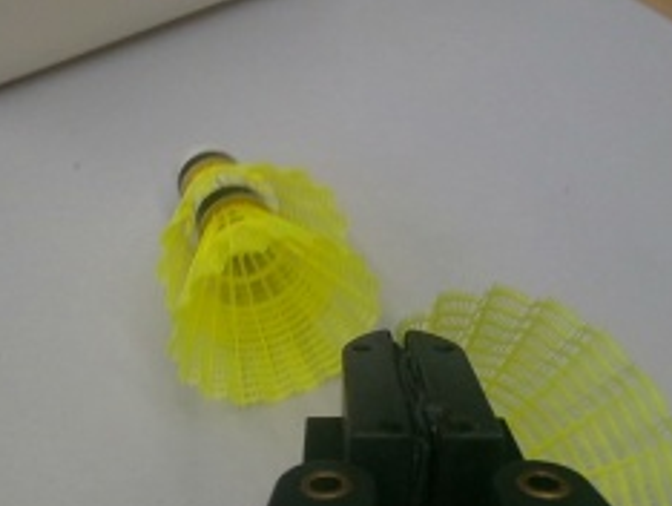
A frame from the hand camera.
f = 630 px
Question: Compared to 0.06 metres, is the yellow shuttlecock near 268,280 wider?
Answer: Yes.

